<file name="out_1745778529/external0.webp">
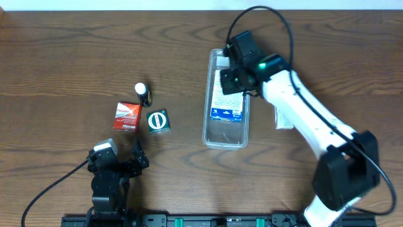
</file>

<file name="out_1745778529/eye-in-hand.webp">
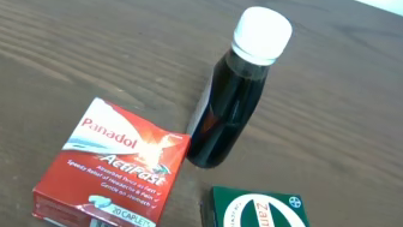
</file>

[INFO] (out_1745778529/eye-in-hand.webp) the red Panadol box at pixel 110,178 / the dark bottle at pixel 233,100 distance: 9.0 cm
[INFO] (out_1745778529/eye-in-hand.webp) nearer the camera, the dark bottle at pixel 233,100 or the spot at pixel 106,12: the dark bottle at pixel 233,100
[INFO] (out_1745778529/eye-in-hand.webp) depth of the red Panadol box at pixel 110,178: 22.1 cm
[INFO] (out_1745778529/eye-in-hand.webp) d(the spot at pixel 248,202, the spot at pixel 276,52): 9.2 cm
